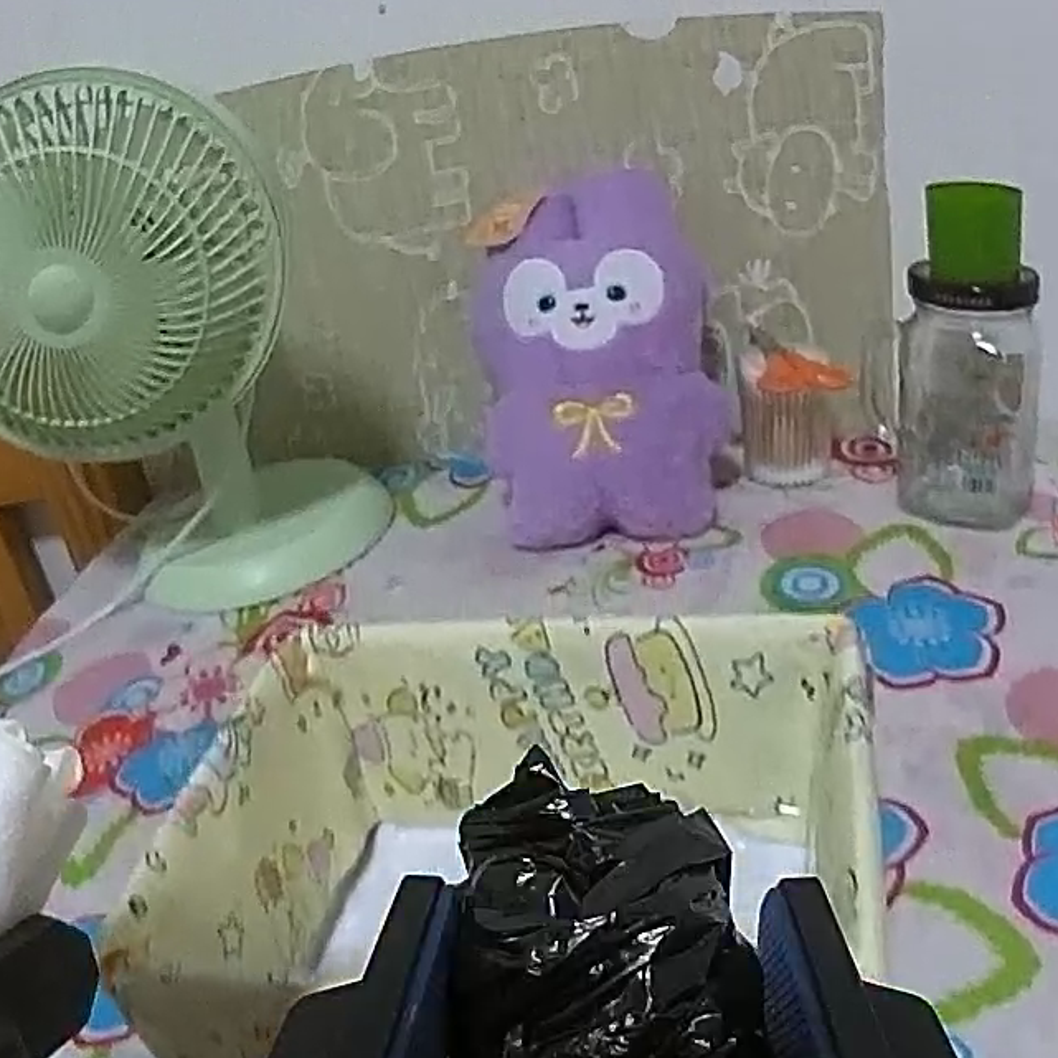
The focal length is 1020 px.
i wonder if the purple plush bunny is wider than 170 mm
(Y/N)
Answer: N
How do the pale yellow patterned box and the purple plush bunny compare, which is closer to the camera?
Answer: The nearer one is the pale yellow patterned box.
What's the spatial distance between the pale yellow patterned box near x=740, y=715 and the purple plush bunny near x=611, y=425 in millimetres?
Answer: About 253 mm apart.
